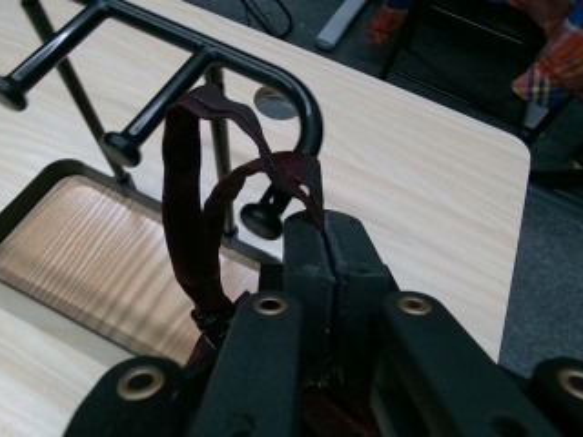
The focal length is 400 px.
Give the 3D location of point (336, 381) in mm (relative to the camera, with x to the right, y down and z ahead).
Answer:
(9, 35, 84)

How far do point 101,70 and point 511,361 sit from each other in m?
1.008

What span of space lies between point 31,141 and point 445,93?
126.1 centimetres

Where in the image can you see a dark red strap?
(195,182)

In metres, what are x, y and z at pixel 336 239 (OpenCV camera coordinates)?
(0.010, 0.005, 0.092)

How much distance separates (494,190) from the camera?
36.7 centimetres

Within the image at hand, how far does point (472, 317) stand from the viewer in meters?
0.305

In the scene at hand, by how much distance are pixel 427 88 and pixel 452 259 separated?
44.34 inches

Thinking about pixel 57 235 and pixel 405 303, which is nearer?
pixel 405 303

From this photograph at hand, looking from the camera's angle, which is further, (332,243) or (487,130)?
(487,130)

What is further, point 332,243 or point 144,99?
point 144,99

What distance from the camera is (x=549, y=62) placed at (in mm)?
785

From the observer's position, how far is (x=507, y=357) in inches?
36.68

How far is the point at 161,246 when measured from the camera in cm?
29.2

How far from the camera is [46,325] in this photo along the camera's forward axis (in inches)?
10.36

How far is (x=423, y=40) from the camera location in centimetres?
142.4

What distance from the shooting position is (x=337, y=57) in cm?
133.3

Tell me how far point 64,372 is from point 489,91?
56.93 inches
